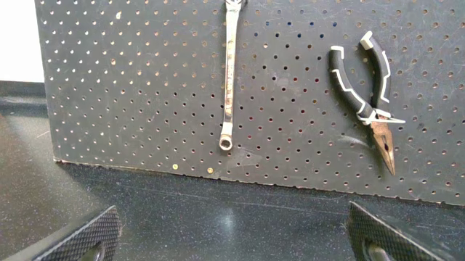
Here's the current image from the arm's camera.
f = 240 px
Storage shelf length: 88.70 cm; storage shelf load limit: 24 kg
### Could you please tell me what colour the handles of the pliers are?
The handles of the pliers are black with pale grey or white parts.

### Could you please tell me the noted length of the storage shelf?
The noted length of the storage shelf is 88.70 cm.

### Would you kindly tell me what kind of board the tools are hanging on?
A dark perforated pegboard

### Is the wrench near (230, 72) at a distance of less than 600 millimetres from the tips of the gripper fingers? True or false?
true

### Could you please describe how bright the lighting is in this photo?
Fairly bright

